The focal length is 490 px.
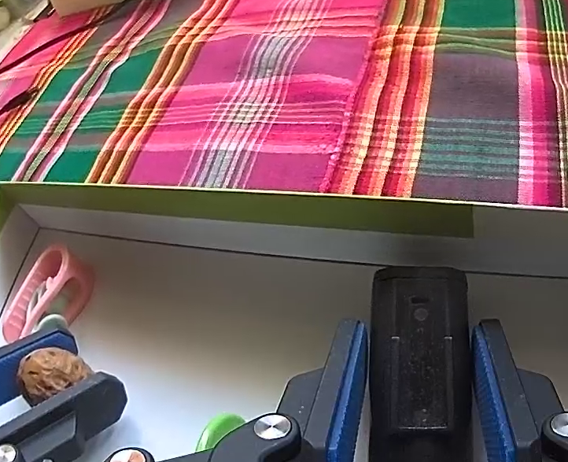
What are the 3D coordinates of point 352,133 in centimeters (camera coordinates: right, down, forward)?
(2.6, -3.8, 18.5)

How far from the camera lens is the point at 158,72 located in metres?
0.26

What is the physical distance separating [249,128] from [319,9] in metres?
0.09

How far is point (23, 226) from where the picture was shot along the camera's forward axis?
21.1 centimetres

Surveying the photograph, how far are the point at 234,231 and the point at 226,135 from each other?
2.60 inches

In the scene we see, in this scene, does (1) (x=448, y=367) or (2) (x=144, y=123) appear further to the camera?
(2) (x=144, y=123)

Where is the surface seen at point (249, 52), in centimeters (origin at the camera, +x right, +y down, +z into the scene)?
(-2.0, -8.9, 23.3)

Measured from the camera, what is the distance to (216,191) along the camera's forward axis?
14.0cm

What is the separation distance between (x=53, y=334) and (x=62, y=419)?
41 mm

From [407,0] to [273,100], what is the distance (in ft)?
0.31

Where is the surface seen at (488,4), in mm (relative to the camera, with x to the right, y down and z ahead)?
(97, -115, 208)

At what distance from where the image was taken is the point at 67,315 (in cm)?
17.7

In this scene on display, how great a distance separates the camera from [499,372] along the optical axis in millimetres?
88

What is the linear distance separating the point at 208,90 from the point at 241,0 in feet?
0.28

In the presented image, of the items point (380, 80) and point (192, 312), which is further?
point (380, 80)

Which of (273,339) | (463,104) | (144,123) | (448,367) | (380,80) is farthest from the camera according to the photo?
(144,123)

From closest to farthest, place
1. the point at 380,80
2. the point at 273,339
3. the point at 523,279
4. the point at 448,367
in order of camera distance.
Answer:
the point at 448,367, the point at 523,279, the point at 273,339, the point at 380,80

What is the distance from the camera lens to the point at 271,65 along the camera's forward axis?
0.22 metres

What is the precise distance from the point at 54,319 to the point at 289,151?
0.373 ft

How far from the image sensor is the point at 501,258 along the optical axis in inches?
4.83

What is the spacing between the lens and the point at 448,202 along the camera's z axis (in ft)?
0.36

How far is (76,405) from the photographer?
0.13 meters

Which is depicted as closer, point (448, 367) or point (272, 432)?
point (272, 432)
